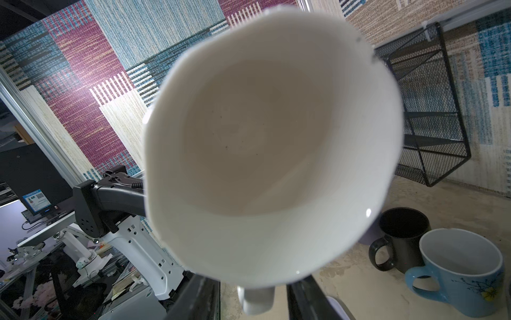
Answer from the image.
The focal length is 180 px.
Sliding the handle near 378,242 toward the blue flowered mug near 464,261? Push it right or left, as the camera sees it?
Right.

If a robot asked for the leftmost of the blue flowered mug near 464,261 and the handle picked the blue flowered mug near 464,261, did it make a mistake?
Yes.

